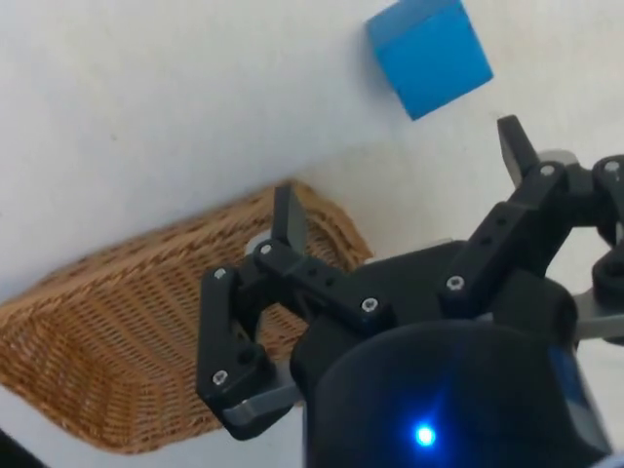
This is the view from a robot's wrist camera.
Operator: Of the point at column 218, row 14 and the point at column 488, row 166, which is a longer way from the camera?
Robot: The point at column 488, row 166, by depth.
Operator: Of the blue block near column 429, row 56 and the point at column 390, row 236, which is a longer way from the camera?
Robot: The point at column 390, row 236, by depth.
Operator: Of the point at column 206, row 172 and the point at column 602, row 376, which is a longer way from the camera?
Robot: The point at column 602, row 376, by depth.
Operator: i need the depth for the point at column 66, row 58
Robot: Roughly 36.0 cm from the viewpoint.
